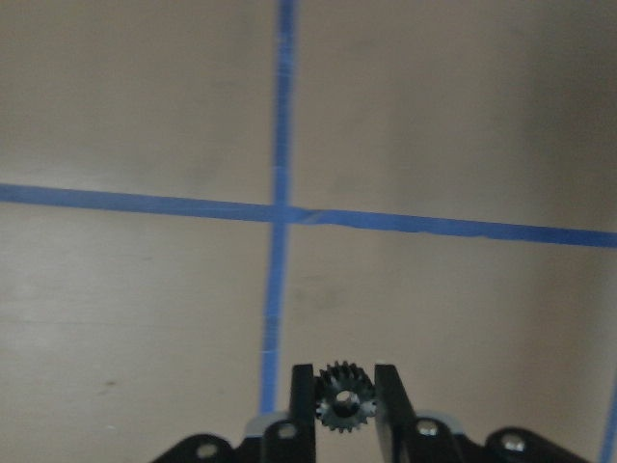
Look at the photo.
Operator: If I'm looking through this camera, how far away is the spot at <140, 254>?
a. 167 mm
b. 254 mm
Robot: b.
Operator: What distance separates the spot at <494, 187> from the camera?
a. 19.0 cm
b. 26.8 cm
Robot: b.
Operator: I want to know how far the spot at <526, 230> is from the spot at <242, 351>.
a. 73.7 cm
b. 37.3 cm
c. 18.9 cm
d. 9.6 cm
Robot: c.
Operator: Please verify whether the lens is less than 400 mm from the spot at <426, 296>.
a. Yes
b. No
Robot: a.
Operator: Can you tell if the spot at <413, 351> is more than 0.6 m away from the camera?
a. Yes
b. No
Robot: b.
